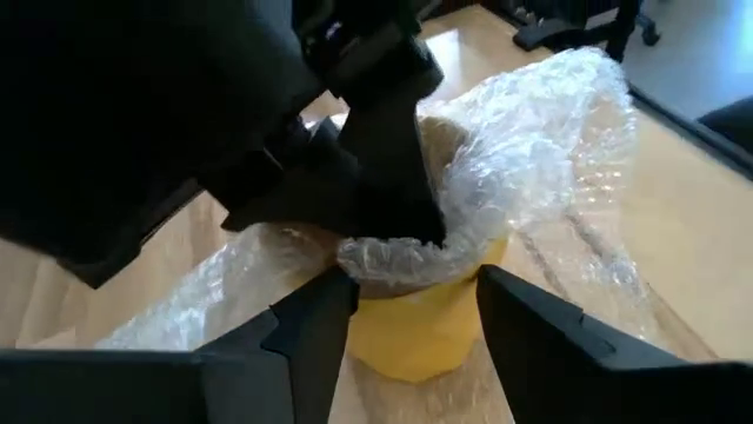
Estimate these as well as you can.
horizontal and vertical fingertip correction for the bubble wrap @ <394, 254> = Left by 1 cm and up by 1 cm.
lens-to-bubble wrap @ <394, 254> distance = 10 cm.
